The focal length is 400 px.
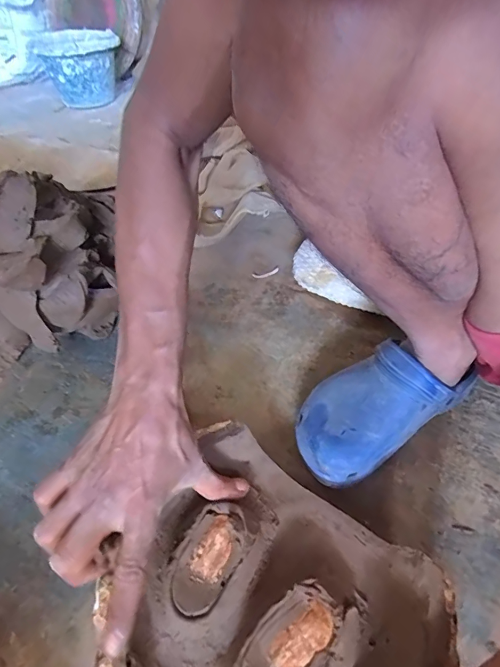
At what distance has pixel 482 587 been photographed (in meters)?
0.362

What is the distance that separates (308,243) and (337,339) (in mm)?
177

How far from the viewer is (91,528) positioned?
293 millimetres

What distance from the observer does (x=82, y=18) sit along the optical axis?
3.912 feet

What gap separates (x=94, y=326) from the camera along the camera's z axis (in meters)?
0.566

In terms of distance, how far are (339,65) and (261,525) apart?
349mm

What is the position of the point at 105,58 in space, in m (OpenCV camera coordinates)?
(-0.404, -0.766, 1.111)

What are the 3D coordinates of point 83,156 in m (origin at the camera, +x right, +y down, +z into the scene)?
(-0.399, -0.424, 0.953)

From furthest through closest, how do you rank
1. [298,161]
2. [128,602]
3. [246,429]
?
[246,429]
[128,602]
[298,161]

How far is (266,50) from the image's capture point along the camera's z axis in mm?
160

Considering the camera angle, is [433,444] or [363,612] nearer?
[363,612]

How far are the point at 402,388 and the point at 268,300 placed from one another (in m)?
0.272

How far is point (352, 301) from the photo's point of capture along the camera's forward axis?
59.7 centimetres

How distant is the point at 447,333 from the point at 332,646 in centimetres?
28.0

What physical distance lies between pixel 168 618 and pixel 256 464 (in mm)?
146

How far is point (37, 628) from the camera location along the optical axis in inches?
13.72

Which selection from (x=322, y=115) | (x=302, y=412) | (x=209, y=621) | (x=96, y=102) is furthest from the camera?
(x=96, y=102)

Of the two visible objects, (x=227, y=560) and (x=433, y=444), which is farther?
(x=433, y=444)

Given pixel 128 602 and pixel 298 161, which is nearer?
pixel 298 161

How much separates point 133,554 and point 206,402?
0.748ft

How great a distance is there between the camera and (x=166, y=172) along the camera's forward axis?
336mm

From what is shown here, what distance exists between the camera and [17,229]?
0.450 meters

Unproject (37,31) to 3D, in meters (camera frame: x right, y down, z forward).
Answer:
(-0.663, -0.941, 1.243)
